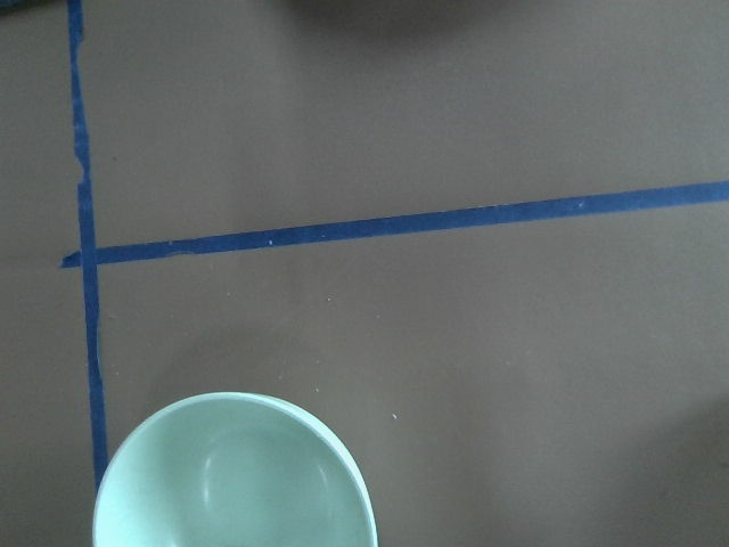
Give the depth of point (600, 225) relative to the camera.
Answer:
Approximately 27.3 cm.
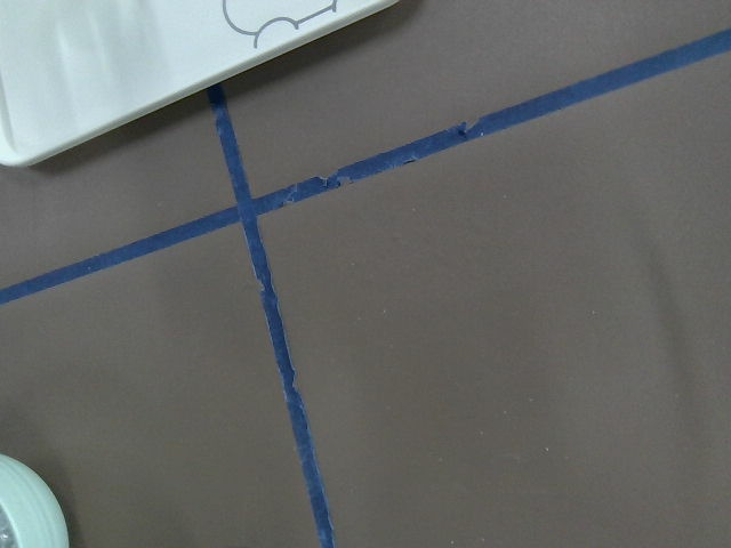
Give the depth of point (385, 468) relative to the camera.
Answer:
Approximately 28.3 cm.
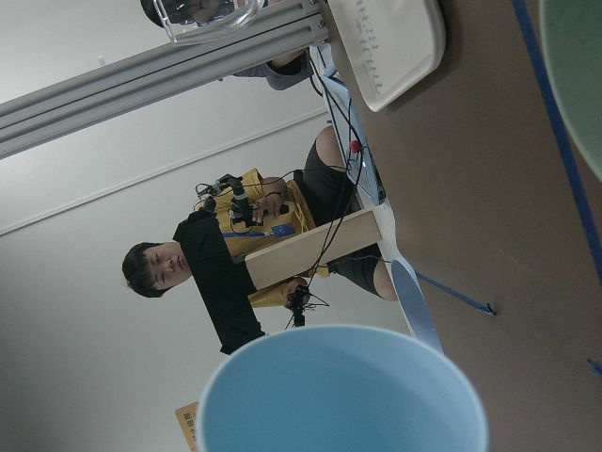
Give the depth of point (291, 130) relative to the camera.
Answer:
Approximately 250.1 cm.
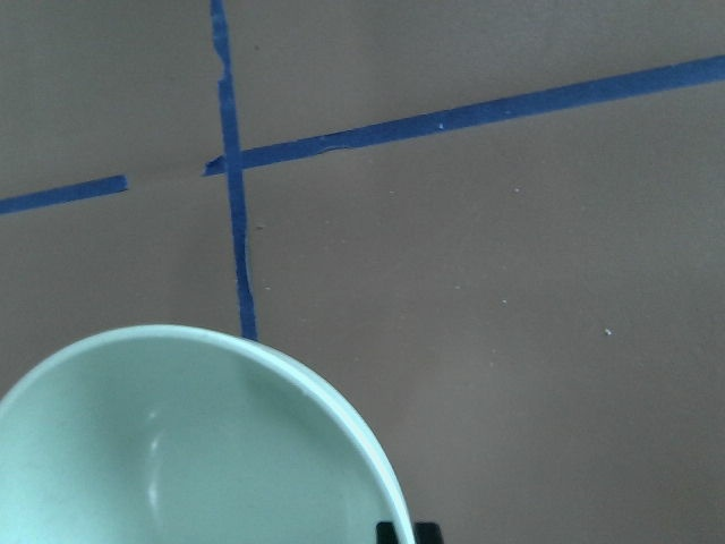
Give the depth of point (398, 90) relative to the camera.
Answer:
Approximately 25.6 cm.
